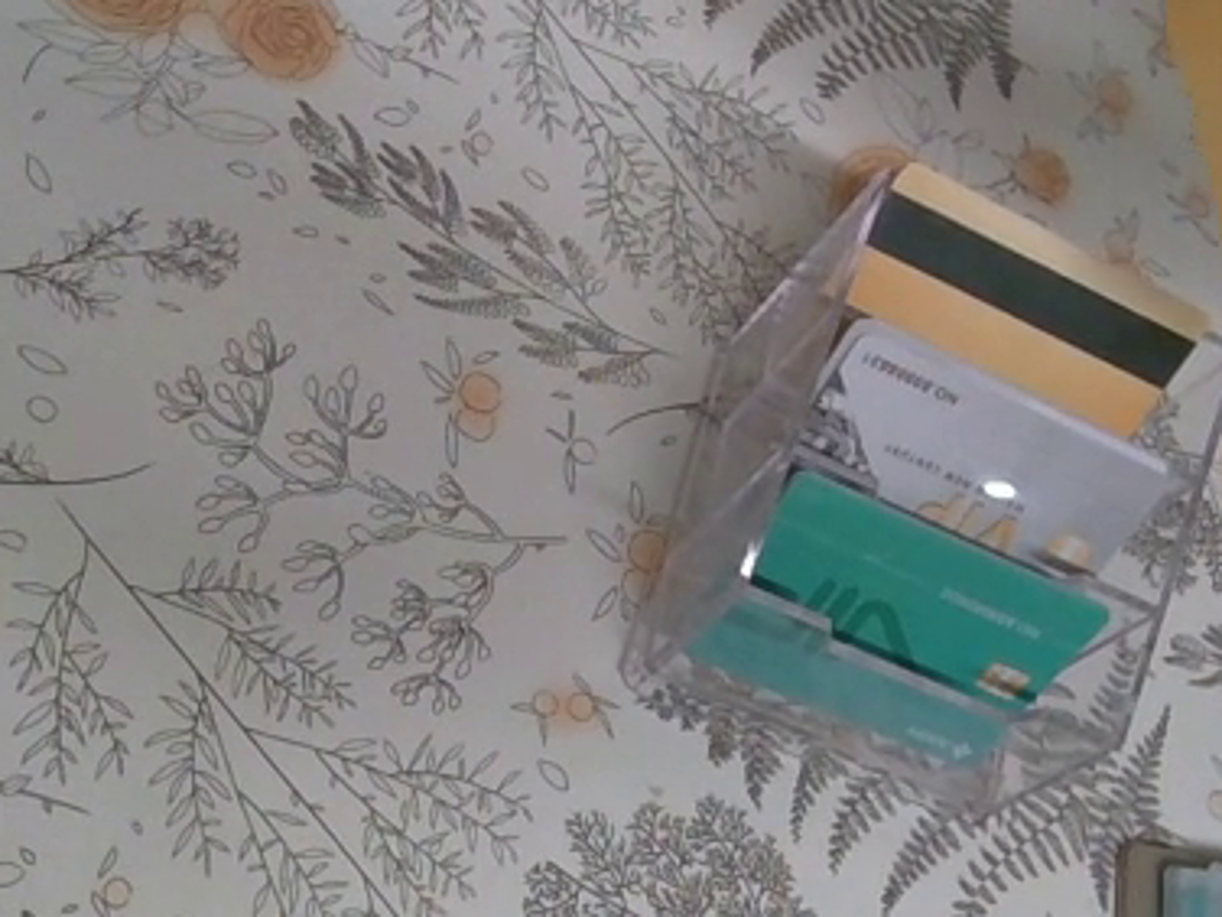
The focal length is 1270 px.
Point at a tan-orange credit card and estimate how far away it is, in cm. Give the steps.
Pixel: (963, 271)
Edges: (991, 372), (1058, 239)
Span in pixels = sqrt((1058 - 991)**2 + (372 - 239)**2) = 149 px
True span ~ 3.2 cm
Depth = focal length * true span / span in pixels = 1270 * 3.2 / 149 = 27.3 cm
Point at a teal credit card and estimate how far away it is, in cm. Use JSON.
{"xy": [905, 590], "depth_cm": 28.8}
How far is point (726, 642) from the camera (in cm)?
29.5
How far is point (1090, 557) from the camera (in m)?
0.301
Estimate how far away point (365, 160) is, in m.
0.315
